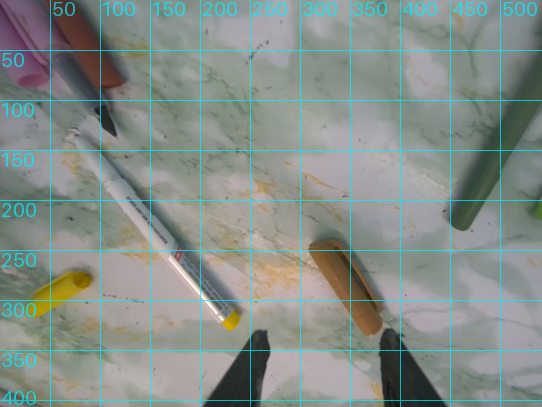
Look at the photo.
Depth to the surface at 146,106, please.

around 0.148 m

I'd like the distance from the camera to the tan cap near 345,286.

around 0.131 m

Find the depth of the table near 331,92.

around 0.119 m

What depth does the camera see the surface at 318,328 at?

around 0.155 m

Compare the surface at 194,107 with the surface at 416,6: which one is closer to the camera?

the surface at 416,6

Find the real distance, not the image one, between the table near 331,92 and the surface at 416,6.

around 0.049 m

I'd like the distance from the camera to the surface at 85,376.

around 0.216 m

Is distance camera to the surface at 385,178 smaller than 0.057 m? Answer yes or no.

no

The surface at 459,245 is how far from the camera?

around 0.120 m

